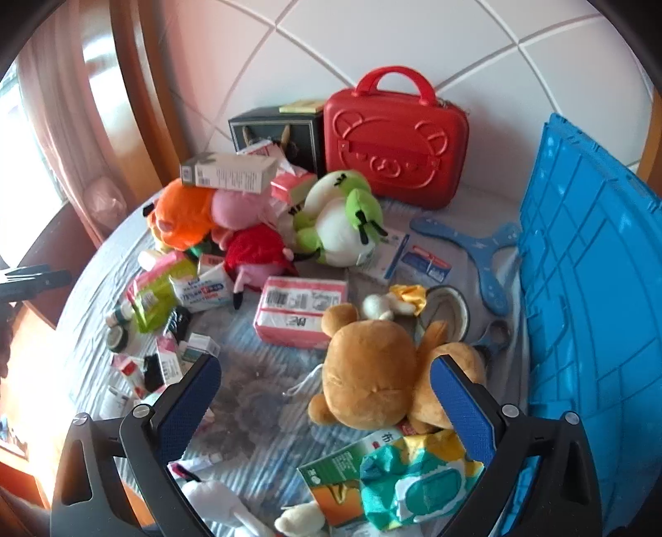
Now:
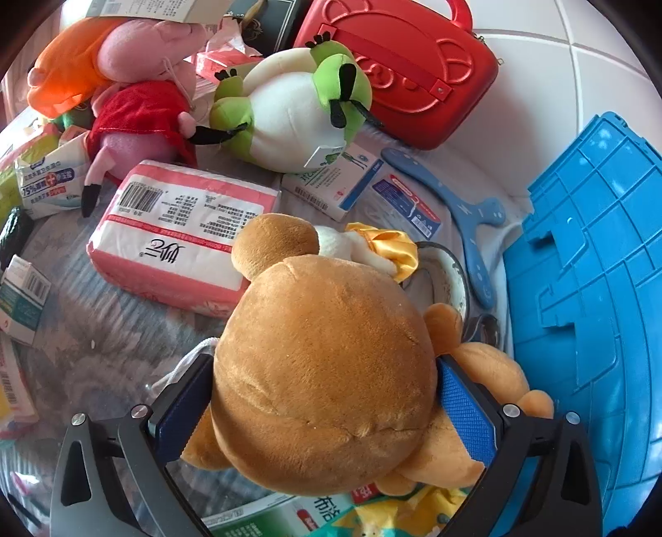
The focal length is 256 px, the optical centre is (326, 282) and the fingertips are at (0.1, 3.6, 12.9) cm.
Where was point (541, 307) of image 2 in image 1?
[529, 303]
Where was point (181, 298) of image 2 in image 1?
[309, 342]
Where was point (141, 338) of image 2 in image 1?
[287, 366]
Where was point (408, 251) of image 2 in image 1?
[420, 296]
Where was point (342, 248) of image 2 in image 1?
[382, 304]
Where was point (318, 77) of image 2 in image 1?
[348, 211]
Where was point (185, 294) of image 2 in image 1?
[311, 340]
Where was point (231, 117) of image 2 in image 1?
[310, 244]
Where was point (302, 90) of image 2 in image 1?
[342, 221]
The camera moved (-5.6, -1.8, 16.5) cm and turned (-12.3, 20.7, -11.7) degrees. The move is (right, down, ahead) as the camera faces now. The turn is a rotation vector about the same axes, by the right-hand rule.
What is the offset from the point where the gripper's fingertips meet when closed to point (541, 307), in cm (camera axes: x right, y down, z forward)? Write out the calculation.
In image 1: (529, 303)
Lens distortion: too large to triangulate
Depth by eye ~ 18.8 cm
Right of the camera ~ 21.8 cm
Down from the camera ~ 2.6 cm
From the fingertips = (right, down, depth) - fingertips = (21.8, 2.6, 18.8) - (0.1, 3.6, 12.9) = (21.7, -1.0, 5.9) cm
Between the fingers? no
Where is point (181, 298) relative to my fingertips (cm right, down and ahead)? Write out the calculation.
In image 1: (309, 342)
Lens distortion: large, but it mostly cancels out here
Without the rotation = (309, 342) rotated by (12.3, -20.7, 11.7) degrees = (204, 274)
Shift in y = 274 - 298 = -24 px
Pixels from centre = 274 - 282 = -8 px
Depth = (focal length * move down - pixels from centre * move ahead) / shift = (256 * (-1.8) - (-8) * 16.5) / (-24) = (-460.8 - (-132)) / (-24) = -328.8 / (-24) = 13.7 cm
Right of the camera ~ -8.7 cm
Down from the camera ~ 1.0 cm
From the fingertips = (right, down, depth) - fingertips = (-8.7, 1.0, 13.7) - (0.1, 3.6, 12.9) = (-8.8, -2.6, 0.8) cm
Between the fingers? no
